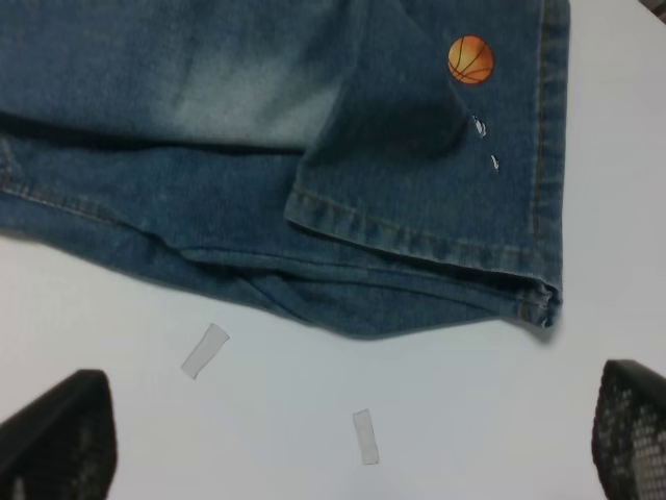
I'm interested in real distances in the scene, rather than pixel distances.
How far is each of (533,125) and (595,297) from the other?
0.346 ft

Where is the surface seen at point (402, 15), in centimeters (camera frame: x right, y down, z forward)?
(3.4, -11.3, 29.8)

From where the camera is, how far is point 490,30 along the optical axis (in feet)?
1.115

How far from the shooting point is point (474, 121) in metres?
0.337

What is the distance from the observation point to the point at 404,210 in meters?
0.327

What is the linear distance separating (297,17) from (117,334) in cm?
18.4

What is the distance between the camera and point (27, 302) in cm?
32.0

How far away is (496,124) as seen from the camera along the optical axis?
0.340 metres

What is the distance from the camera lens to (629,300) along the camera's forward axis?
367mm

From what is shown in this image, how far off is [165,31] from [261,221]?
0.098 m

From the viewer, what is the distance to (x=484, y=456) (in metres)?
0.350

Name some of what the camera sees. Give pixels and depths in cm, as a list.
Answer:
- leg hem (416,245): 32.5 cm

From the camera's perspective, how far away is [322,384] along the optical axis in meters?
0.339

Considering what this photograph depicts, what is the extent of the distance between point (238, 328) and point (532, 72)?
0.687 feet

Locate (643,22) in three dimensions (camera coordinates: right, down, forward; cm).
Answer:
(17.8, -13.2, 36.0)
